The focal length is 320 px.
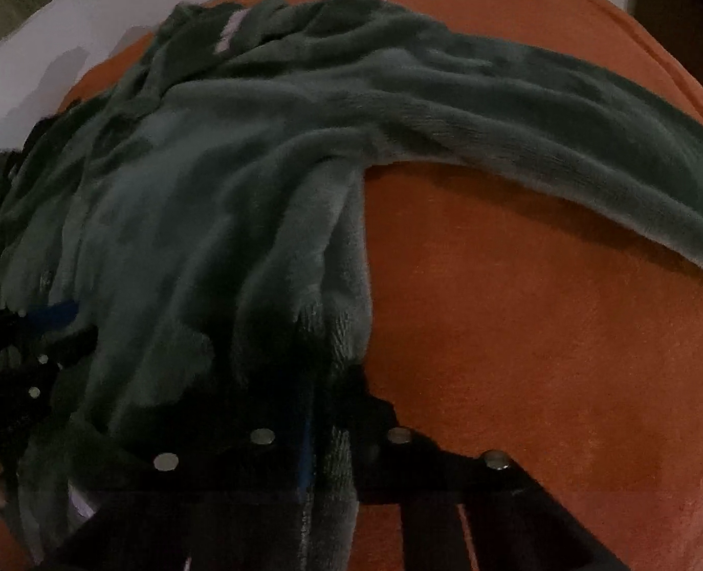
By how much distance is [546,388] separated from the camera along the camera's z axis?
11.1cm

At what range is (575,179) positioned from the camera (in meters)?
0.124

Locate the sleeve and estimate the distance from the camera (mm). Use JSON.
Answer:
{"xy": [561, 126], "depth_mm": 135}

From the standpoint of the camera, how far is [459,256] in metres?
0.139

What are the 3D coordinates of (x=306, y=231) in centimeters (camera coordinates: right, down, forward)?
(-1.9, -2.3, 13.2)

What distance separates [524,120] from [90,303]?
12.31 inches

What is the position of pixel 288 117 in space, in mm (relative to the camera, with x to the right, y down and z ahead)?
(-36, -102, 169)

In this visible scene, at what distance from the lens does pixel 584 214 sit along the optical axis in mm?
131

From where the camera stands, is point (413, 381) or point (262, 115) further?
point (262, 115)

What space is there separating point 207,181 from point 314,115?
0.245ft

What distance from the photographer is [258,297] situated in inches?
5.10

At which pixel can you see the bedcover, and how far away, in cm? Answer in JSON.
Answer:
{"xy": [535, 356], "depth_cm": 11.7}

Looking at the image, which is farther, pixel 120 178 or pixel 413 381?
pixel 120 178

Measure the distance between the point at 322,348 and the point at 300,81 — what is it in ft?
0.594

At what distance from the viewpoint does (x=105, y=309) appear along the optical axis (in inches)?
6.39

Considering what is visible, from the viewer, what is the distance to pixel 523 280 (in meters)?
0.129

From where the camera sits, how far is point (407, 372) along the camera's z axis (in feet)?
0.413

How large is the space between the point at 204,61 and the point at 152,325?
0.791 ft

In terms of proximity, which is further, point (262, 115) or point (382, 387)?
point (262, 115)
